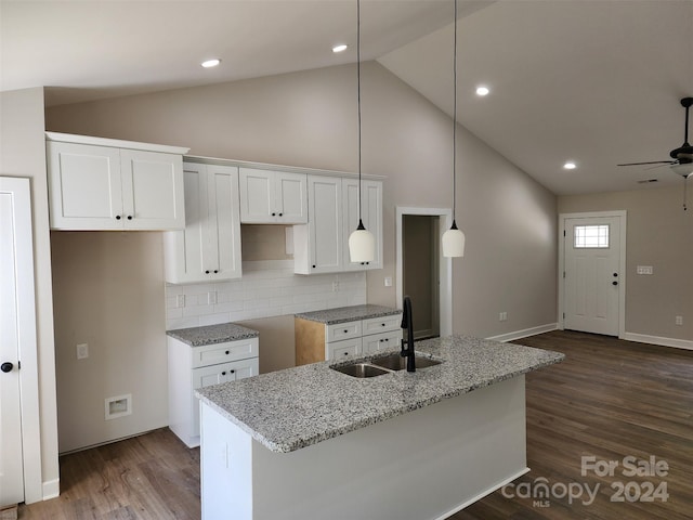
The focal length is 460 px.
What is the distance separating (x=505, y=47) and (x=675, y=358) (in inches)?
184

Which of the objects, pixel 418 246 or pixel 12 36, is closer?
pixel 12 36

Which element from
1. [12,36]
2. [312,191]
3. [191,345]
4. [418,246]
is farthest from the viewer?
[418,246]

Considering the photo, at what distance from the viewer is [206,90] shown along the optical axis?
4098 millimetres

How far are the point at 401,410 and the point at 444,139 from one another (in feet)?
16.1

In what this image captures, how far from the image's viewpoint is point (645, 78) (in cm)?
446

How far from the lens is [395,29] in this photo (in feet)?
13.5

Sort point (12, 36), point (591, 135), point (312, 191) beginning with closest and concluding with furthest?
point (12, 36)
point (312, 191)
point (591, 135)

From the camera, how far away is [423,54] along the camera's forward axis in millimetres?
5055

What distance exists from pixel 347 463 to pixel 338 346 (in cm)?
217

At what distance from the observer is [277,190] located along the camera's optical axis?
13.7 feet

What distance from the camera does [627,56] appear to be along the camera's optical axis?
423 cm

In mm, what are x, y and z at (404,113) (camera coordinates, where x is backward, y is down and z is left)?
(-5711, -1838, -726)

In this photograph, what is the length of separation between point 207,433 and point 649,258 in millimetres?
7058

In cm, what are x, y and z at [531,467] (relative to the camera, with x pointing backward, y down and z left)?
(-325, 148, -132)

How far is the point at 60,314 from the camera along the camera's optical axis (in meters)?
3.45

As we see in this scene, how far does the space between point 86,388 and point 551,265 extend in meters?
7.11

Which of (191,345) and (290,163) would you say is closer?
(191,345)

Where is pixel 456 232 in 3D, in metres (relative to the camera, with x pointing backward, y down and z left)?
(-2.91, -0.18, -0.70)

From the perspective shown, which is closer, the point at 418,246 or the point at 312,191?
the point at 312,191

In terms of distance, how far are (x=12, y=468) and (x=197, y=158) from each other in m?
2.42

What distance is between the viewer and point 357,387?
2273 millimetres

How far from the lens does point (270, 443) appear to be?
1.69 meters
